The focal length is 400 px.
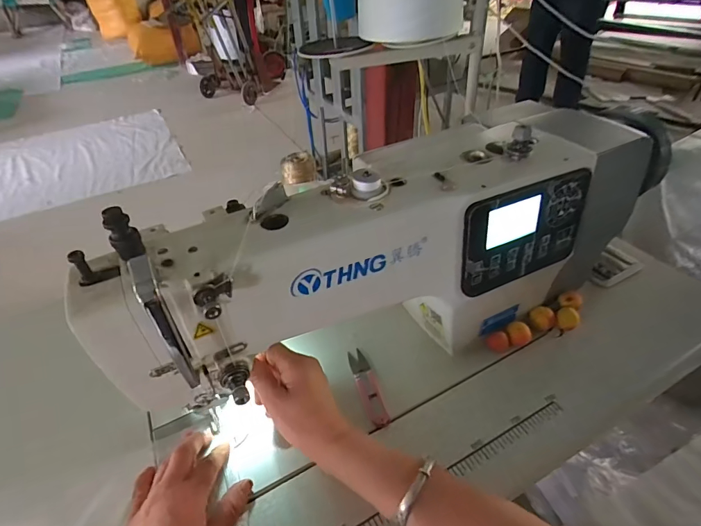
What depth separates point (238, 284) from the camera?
28.9 centimetres

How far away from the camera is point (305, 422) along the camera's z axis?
35.4cm

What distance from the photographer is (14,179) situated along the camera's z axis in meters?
2.230

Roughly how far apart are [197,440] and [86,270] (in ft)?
0.664

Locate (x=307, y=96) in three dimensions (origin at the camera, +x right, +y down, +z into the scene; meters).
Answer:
(-0.198, -0.773, 1.854)

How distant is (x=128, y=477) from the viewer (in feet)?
1.264

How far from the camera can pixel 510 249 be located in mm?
383

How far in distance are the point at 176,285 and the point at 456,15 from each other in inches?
22.23

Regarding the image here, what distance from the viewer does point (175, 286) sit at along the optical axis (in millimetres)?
273

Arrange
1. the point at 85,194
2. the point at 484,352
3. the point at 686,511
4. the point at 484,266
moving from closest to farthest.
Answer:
the point at 484,266 → the point at 484,352 → the point at 686,511 → the point at 85,194

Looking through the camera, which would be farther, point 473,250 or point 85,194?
point 85,194

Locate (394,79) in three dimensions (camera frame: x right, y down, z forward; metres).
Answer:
(0.103, -0.428, 0.933)

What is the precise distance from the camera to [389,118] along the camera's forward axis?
39.71 inches

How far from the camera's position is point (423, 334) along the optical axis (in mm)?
500

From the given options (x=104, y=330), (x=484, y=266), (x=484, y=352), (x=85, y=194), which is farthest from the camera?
(x=85, y=194)

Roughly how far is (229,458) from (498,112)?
0.544 metres

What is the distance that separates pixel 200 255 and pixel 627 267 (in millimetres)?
565

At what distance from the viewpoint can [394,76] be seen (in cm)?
92.8

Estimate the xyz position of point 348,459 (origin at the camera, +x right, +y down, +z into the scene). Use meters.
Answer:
(-0.001, 0.167, 0.342)

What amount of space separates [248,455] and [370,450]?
0.134 metres

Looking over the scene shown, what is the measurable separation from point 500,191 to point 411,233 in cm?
8.8

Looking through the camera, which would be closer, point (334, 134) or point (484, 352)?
point (484, 352)
